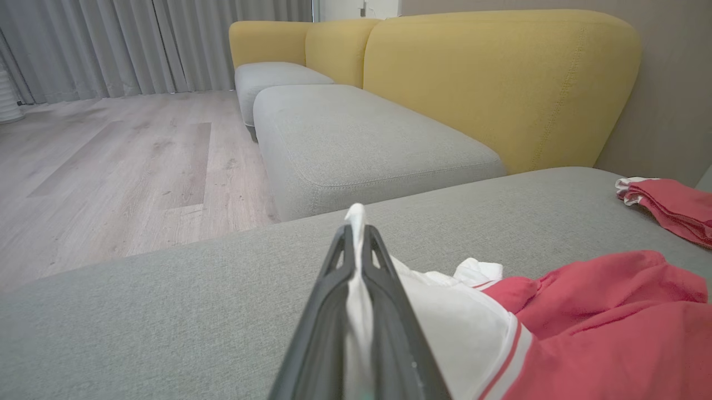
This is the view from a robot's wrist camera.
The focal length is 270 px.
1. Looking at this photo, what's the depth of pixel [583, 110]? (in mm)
About 638 millimeters
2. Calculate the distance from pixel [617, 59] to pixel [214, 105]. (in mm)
About 2713 millimeters
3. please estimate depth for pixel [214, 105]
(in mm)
About 2436 millimeters
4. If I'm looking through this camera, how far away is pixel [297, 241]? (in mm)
About 327 millimeters
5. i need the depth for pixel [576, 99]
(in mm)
About 612 millimeters
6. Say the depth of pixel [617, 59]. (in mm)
About 595 millimeters
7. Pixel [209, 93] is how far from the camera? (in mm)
About 2895 millimeters
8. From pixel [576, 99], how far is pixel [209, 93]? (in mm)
About 3267 millimeters
